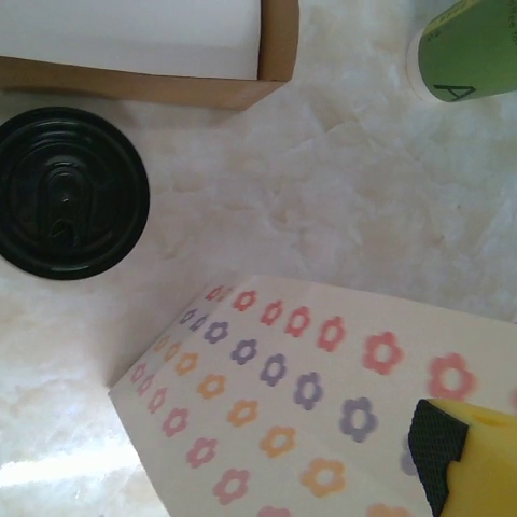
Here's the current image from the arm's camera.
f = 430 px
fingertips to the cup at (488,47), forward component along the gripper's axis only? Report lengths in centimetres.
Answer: 22.9 cm
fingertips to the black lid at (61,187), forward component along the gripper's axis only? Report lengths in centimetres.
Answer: 16.0 cm
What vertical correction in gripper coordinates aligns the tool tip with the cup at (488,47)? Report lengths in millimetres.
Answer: 77 mm up
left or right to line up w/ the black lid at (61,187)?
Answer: left
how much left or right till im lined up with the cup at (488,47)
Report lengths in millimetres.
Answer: 180 mm to the right
